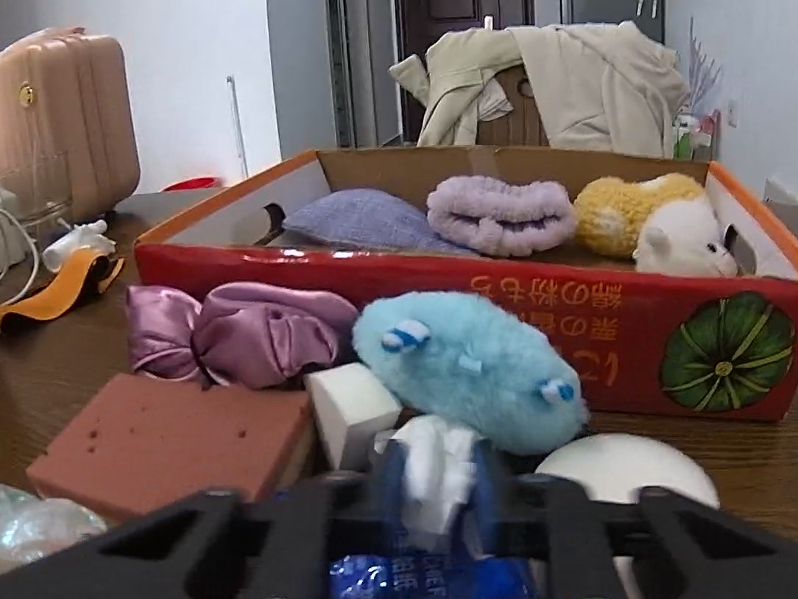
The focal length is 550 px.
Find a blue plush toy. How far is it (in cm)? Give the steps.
Pixel: (458, 359)
Edge pixels: (447, 418), (501, 310)
Size in the image = sqrt((501 - 447)^2 + (418 - 310)^2) = 121 px
Physical size: about 3.6 cm
Distance = focal length * physical size / size in the image = 550 * 3.6 / 121 = 16.4 cm
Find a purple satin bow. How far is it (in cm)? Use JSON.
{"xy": [253, 336], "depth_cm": 20.2}
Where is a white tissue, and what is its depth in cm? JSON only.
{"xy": [437, 475], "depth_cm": 12.9}
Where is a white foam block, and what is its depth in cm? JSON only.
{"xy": [352, 402], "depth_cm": 18.5}
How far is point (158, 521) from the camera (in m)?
0.072
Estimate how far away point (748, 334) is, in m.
0.196
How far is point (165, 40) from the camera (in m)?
2.444
